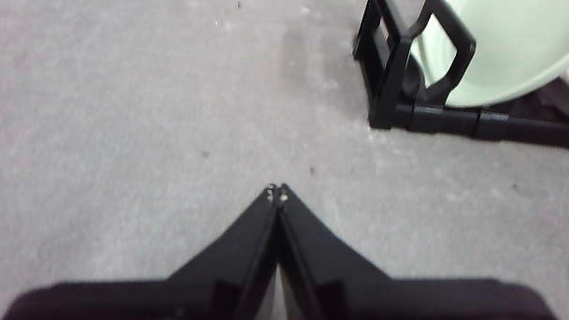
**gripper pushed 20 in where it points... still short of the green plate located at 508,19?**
No

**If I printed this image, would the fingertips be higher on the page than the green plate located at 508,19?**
No

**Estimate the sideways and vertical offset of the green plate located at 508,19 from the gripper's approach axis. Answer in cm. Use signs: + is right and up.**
18.8, 2.2

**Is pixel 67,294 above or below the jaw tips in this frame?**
Below

